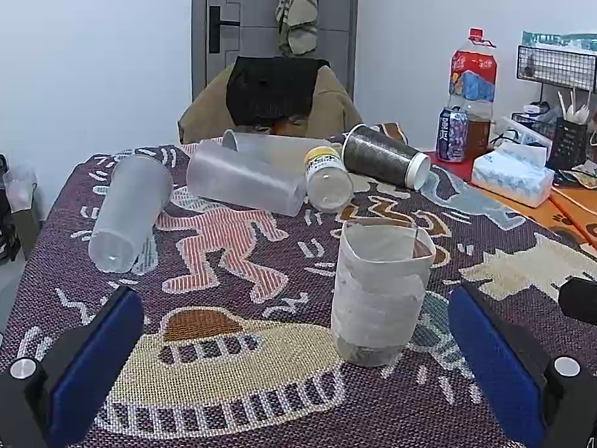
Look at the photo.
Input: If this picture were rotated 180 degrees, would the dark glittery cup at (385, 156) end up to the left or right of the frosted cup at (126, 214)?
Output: left
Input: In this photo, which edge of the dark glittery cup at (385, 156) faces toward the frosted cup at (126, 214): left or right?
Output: left
